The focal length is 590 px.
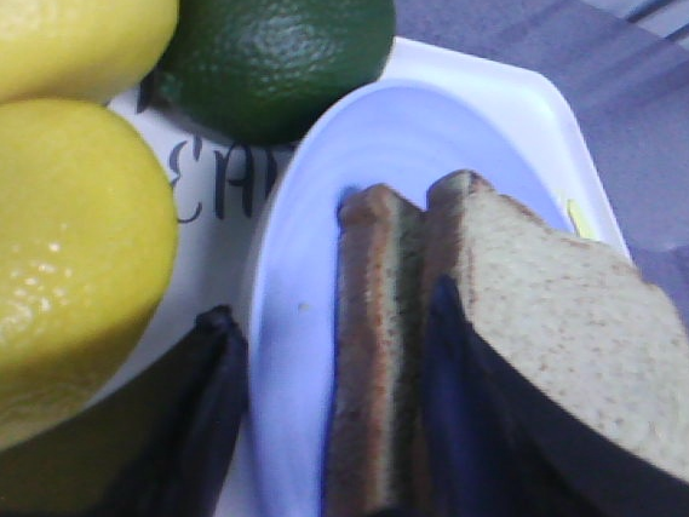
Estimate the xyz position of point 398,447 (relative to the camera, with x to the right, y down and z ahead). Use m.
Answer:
(0.014, 0.048, 0.156)

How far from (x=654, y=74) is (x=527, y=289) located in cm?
53.6

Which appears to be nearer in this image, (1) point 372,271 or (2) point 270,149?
(1) point 372,271

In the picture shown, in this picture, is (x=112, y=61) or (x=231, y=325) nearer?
(x=231, y=325)

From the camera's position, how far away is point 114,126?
13.7 centimetres

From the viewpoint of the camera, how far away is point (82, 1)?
0.429 feet

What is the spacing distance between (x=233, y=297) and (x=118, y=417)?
0.403 ft

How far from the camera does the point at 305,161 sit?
0.584 ft

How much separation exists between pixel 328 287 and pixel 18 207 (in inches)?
3.66

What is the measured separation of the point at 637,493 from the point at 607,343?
0.530 feet

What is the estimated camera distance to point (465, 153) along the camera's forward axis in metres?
0.256

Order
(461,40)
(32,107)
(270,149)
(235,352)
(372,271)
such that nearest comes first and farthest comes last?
(235,352)
(32,107)
(372,271)
(270,149)
(461,40)

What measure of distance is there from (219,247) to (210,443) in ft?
0.386

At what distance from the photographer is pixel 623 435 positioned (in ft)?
0.679

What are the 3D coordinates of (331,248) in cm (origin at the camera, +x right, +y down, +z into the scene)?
(-0.4, -0.3, 19.2)

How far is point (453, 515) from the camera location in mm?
105

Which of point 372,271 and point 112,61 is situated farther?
point 372,271

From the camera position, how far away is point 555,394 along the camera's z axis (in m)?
0.191

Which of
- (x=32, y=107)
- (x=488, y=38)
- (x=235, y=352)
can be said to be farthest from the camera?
(x=488, y=38)

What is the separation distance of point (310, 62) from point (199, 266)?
76 millimetres

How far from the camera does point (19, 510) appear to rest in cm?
6.3

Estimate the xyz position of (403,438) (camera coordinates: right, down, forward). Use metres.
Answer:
(0.015, 0.046, 0.157)

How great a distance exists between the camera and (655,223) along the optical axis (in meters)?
0.490
